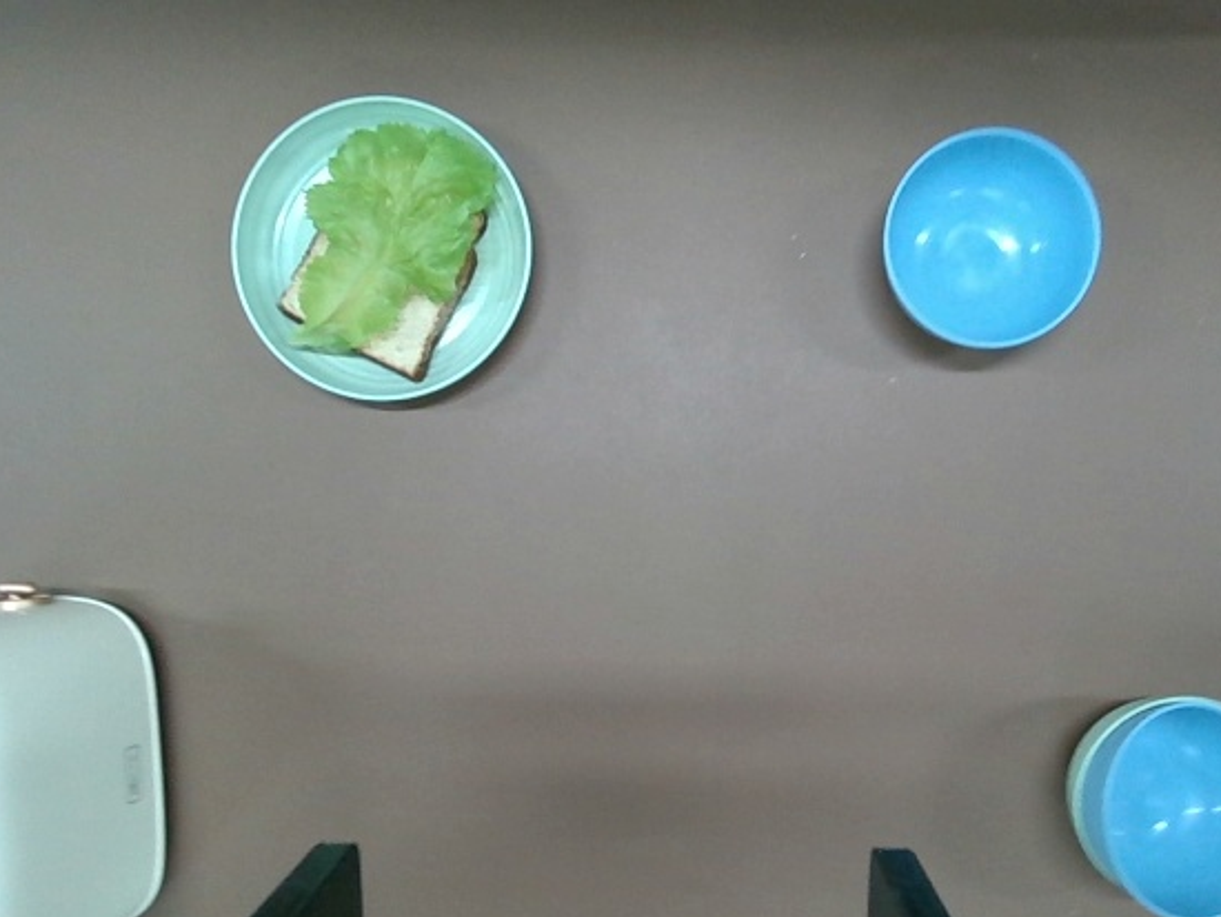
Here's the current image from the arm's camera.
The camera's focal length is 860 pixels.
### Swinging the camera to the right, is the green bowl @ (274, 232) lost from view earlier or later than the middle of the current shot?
earlier

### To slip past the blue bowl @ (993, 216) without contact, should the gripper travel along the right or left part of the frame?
left

